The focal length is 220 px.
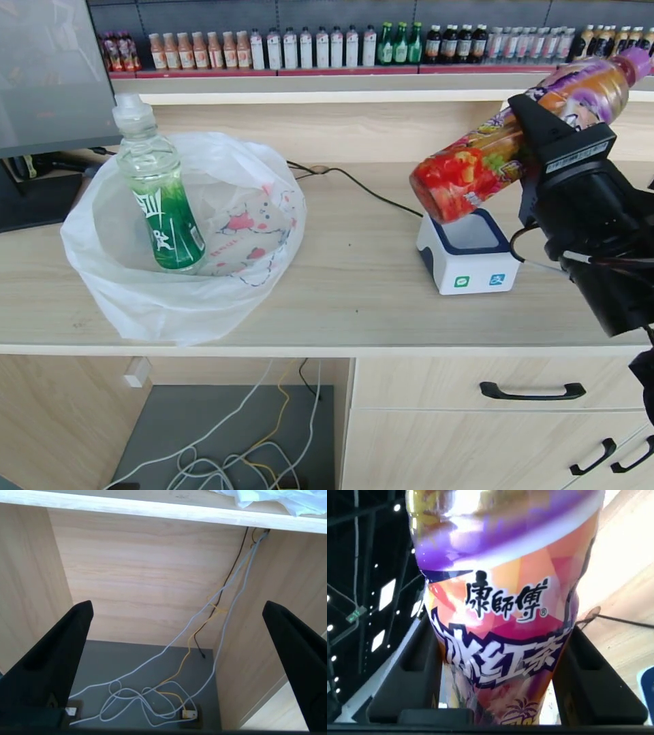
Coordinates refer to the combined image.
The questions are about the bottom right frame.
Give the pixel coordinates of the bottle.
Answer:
[506, 619]

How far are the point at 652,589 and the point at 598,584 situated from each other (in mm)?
127

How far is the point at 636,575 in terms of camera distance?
0.47 meters

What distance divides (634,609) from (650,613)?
0.04 metres

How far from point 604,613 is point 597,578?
0.08 m

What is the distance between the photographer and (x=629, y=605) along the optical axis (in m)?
0.43

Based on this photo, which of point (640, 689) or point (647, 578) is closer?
point (640, 689)

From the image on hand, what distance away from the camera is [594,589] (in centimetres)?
53.1

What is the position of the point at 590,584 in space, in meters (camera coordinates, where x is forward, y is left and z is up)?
(0.530, -0.232, 0.065)

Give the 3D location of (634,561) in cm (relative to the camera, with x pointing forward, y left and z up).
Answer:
(46.5, -28.9, 10.4)

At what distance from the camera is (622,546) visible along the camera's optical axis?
18.11 inches

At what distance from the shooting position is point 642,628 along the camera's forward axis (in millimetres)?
361

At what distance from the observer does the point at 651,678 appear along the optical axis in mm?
288

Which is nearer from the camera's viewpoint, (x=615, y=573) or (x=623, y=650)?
(x=623, y=650)

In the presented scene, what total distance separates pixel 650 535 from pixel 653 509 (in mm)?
45

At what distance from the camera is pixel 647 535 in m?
0.43

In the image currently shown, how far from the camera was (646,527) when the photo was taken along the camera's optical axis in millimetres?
425

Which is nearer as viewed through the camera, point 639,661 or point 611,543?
point 639,661
